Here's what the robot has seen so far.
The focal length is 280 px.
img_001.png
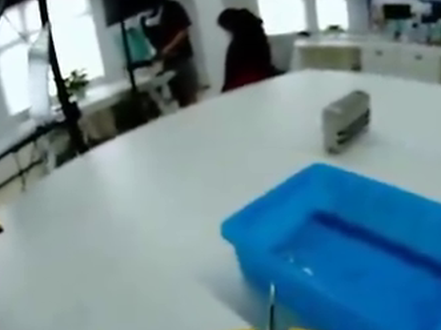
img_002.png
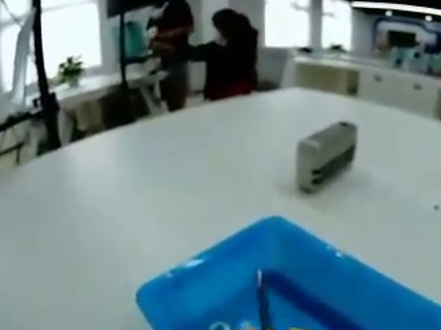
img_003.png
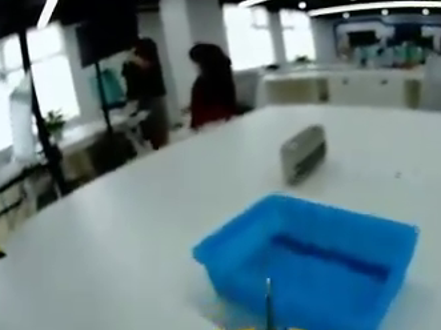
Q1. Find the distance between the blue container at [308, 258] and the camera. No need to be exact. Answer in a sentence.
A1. The blue container at [308, 258] appears at a camera distance of 27 centimeters.

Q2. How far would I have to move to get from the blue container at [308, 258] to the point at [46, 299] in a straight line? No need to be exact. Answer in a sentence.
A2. In the real scene, the blue container at [308, 258] and the point at [46, 299] are separated by 34 centimeters, point to point.

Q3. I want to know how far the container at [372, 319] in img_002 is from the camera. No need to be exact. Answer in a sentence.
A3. The container at [372, 319] in img_002 has a depth from the camera of 15 centimeters.

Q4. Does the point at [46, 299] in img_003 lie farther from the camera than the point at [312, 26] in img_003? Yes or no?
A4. No

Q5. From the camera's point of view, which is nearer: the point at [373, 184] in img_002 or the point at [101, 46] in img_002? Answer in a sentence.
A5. Out of the point at [373, 184] in img_002 and the point at [101, 46] in img_002, closest to the camera is the point at [373, 184] in img_002.

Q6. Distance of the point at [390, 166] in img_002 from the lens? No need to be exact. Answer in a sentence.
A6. The camera sees the point at [390, 166] in img_002 at a depth of 39 centimeters.

